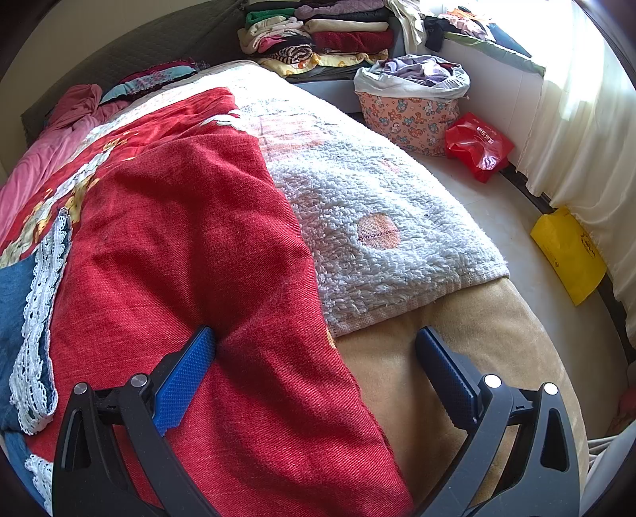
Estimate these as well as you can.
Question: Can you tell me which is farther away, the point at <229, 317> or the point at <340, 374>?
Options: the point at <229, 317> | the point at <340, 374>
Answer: the point at <229, 317>

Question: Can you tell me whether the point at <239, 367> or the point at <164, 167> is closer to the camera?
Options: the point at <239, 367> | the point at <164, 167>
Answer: the point at <239, 367>

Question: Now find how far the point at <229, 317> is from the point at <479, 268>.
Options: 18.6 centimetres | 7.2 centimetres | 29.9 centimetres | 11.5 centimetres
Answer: 11.5 centimetres

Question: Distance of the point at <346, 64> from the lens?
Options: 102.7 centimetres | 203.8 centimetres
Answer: 102.7 centimetres

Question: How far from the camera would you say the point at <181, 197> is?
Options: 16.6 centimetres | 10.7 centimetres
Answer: 10.7 centimetres

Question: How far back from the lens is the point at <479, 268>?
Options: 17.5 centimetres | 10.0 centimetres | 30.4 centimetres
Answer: 10.0 centimetres

